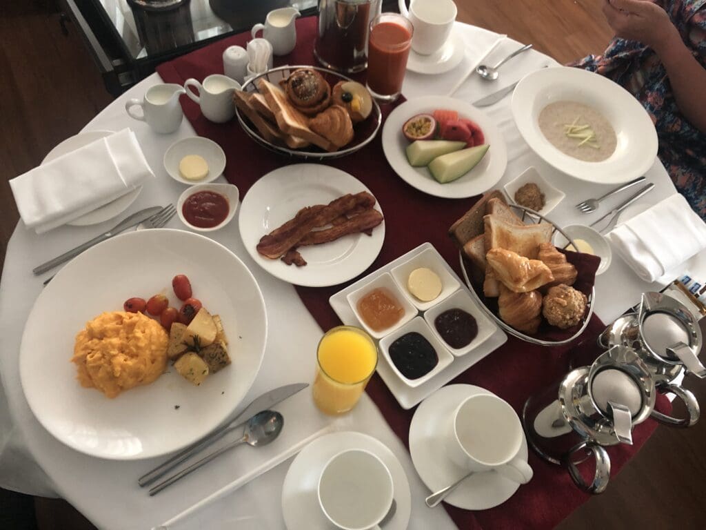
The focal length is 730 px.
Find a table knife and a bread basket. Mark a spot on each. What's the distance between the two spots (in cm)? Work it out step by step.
Table knife: pixel (226, 428), depth: about 85.1 cm
Bread basket: pixel (311, 150), depth: about 107.3 cm
Offset across the image: about 37.0 cm
Depth offset = 107.3 - 85.1 = 22.2 cm
Straight-line distance = sqrt(offset across the image^2 + depth offset^2) = sqrt(37.0^2 + 22.2^2) = 43.1 cm
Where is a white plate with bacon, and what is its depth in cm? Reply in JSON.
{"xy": [312, 226], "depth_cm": 100.9}
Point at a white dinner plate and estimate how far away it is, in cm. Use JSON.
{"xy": [170, 392], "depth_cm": 85.8}
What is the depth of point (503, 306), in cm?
91.6
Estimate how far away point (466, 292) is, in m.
0.959
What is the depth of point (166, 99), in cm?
106.0
